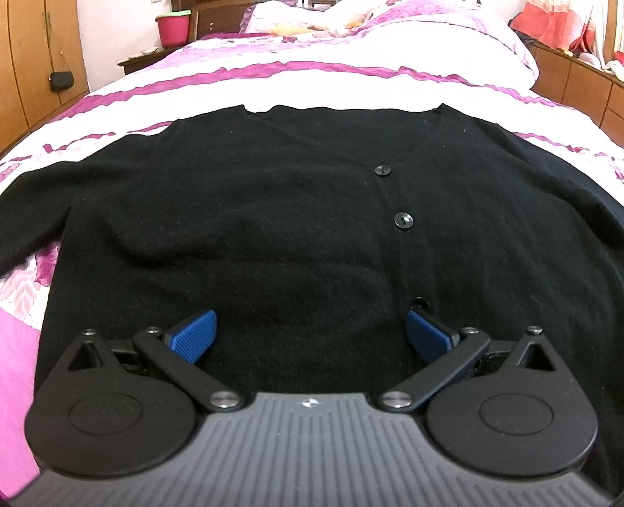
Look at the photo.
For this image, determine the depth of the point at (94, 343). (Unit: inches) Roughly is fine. 3 in.
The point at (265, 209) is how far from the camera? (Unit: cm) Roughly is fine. I'd estimate 17 cm.
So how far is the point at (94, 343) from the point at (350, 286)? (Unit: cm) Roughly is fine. Somewhere around 11 cm.
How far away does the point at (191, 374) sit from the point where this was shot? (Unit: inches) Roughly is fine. Around 3 in.
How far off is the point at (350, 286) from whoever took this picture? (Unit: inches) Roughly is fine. About 5 in from the camera.
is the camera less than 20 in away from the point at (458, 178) yep
